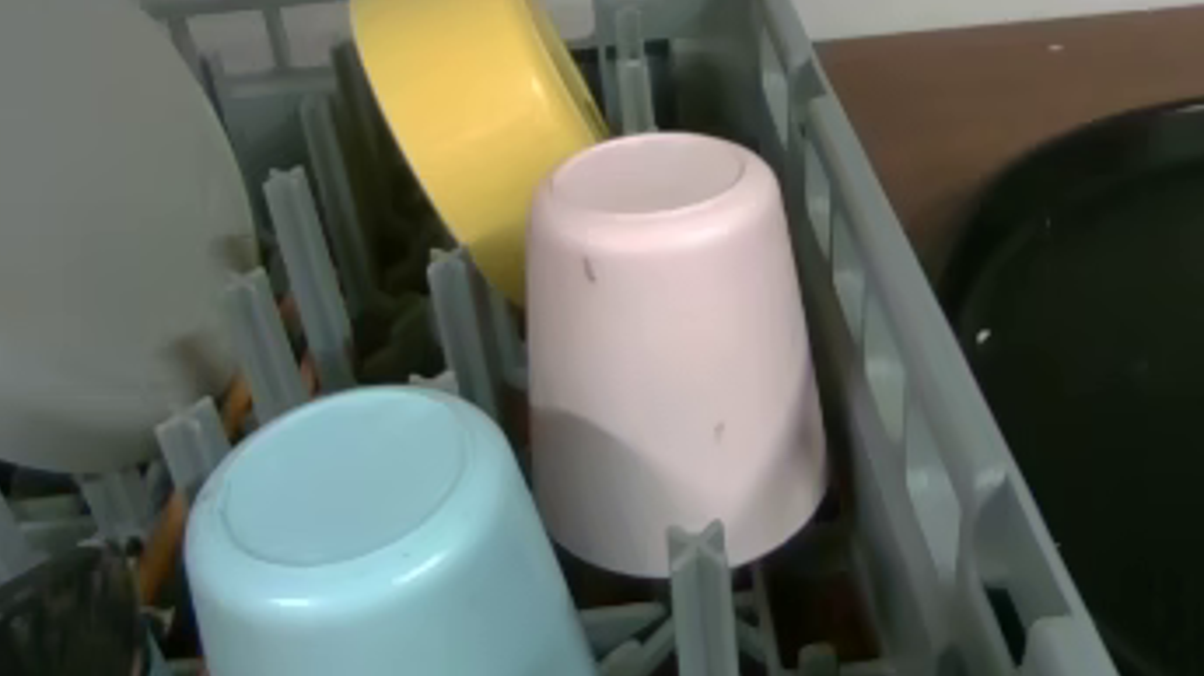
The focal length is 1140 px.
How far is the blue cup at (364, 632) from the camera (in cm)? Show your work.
True size ≈ 6.1 cm
Opposite edges: (207, 670), (564, 584)
Apparent size = √((564 - 207)² + (670 - 584)²) = 367 px
Distance = focal length · true size / apparent size = 1140 · 6.1 / 367 = 18.9 cm
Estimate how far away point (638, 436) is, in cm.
24.7
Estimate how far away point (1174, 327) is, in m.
0.39
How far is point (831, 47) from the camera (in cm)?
62.1
